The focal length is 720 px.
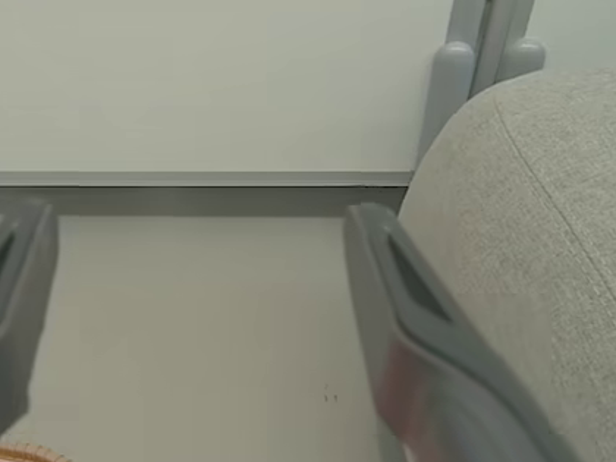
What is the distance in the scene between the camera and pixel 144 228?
2.755ft

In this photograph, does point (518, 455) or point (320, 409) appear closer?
point (518, 455)

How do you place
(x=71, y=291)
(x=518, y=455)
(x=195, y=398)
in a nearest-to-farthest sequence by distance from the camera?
(x=518, y=455), (x=195, y=398), (x=71, y=291)

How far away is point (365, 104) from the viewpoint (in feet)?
2.543

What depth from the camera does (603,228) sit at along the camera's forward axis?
1.190 feet

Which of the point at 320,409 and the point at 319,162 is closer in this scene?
the point at 320,409

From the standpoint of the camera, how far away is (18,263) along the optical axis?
0.299 ft

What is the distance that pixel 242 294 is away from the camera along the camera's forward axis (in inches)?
30.38

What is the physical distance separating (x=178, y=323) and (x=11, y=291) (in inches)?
25.87

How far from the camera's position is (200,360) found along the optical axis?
0.699m

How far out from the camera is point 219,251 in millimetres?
820

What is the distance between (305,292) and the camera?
0.779 m

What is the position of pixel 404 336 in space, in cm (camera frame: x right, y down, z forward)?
(1.1, 1.2, 8.8)

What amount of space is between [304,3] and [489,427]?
2.183 feet

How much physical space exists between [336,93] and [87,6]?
27.2 cm

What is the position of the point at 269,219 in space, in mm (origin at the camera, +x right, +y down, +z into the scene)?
(-46, -14, 868)

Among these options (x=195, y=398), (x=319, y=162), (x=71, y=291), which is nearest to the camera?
(x=195, y=398)

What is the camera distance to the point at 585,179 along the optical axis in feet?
1.273

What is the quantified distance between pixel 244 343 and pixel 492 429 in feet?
2.150

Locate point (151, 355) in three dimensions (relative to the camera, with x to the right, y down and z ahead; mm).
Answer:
(-151, 121, 699)

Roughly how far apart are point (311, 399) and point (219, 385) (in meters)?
0.084

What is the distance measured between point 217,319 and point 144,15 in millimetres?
315
